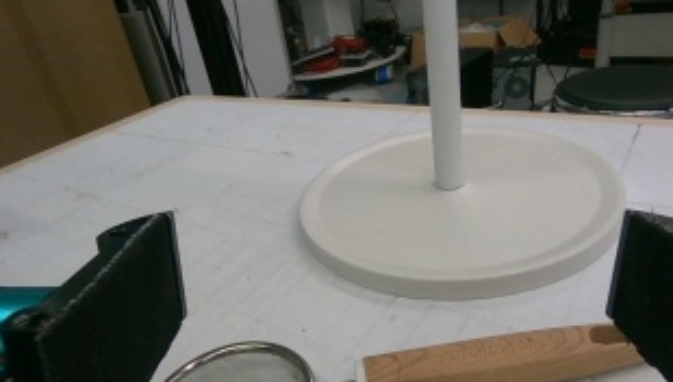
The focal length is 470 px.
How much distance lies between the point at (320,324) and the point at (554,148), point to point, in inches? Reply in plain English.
The 3D distance between the point at (320,324) and the point at (554,148) comes to 8.6 in.
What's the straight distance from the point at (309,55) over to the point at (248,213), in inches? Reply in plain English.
As the crow flies, the point at (309,55) to the point at (248,213) is 115.2 in.
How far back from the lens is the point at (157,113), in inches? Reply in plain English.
The camera sees the point at (157,113) at a depth of 26.5 in.
